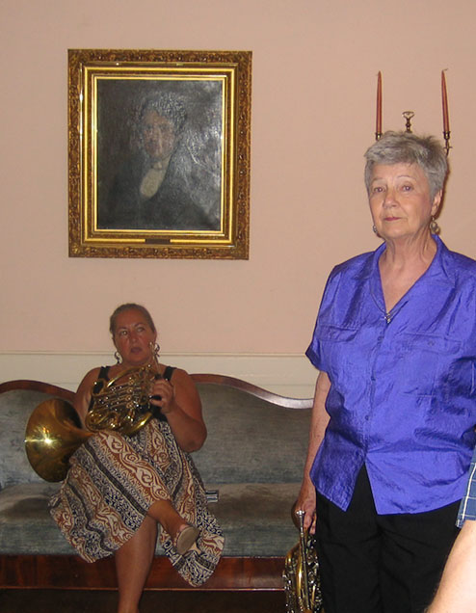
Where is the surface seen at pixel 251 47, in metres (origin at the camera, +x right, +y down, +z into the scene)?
(0.06, -1.17, 3.53)

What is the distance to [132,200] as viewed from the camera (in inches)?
141

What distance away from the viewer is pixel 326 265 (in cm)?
365

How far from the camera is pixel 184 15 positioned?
3527 mm

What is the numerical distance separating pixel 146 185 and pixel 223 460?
4.22 ft

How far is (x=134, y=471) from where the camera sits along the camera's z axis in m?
2.80

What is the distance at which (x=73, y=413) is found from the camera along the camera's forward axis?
3164 mm

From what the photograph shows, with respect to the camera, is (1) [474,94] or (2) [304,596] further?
(1) [474,94]

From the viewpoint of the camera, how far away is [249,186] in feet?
11.8

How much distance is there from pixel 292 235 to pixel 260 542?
1.43 metres

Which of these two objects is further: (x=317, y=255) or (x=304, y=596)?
(x=317, y=255)

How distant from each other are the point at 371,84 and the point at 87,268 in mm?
1557

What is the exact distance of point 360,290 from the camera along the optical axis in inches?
75.9

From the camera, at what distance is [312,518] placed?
2104 millimetres

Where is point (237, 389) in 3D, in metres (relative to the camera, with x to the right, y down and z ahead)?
(0.00, 0.38, 3.53)

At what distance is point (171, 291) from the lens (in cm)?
365

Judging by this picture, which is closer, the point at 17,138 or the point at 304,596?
the point at 304,596

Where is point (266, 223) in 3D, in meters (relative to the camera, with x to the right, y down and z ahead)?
(0.13, -0.39, 3.63)

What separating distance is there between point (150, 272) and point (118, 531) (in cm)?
131

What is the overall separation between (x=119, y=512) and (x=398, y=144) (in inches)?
64.0

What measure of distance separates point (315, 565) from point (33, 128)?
2.42 metres
